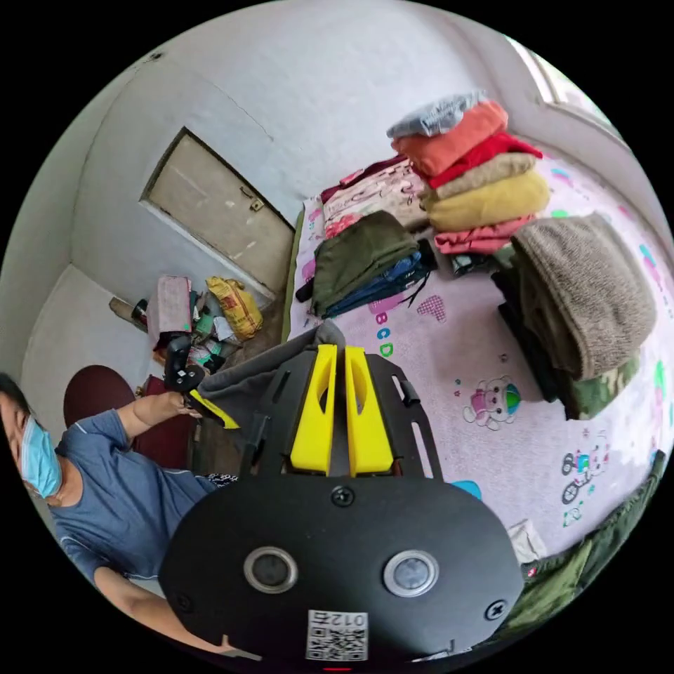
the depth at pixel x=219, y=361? 266 cm.
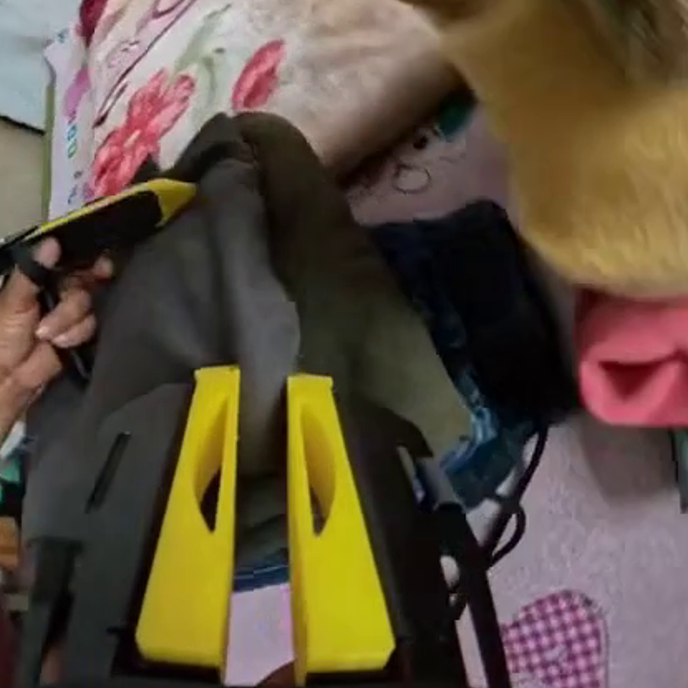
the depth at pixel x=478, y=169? 32 cm.
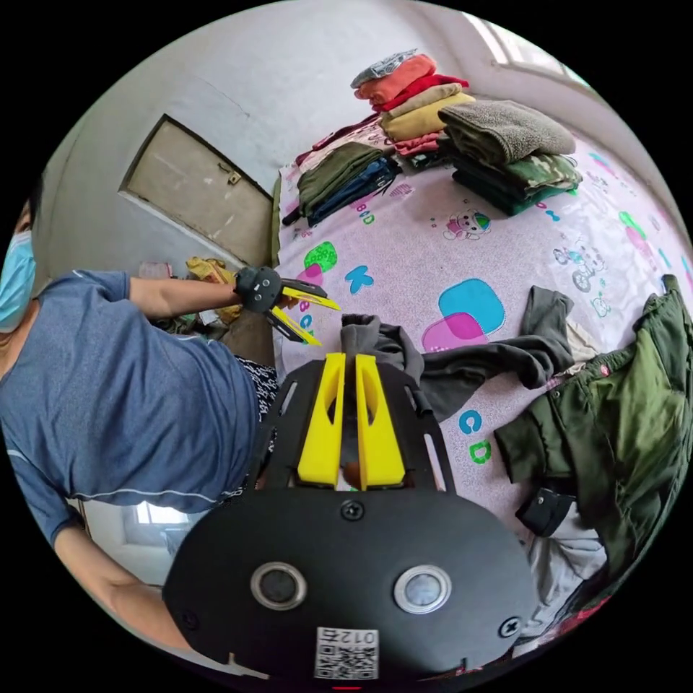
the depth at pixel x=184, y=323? 202 cm.
